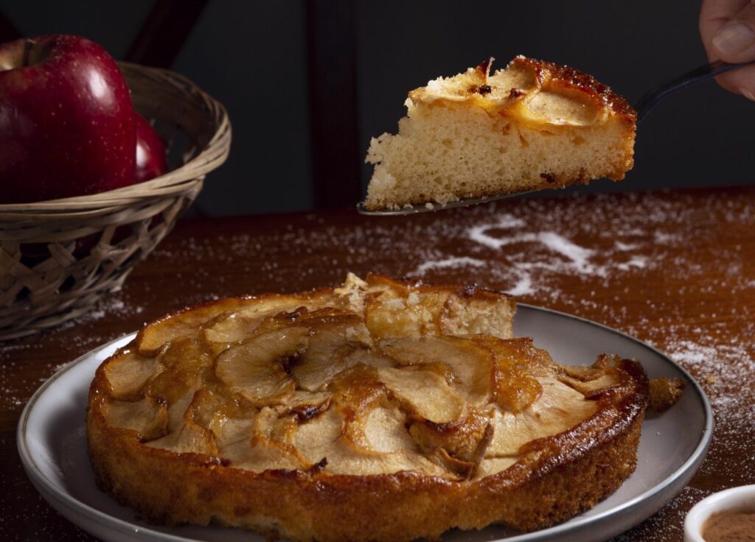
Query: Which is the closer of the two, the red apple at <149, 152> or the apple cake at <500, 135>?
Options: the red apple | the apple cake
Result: the apple cake
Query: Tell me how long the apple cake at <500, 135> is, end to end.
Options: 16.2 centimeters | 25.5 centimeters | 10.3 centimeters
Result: 10.3 centimeters
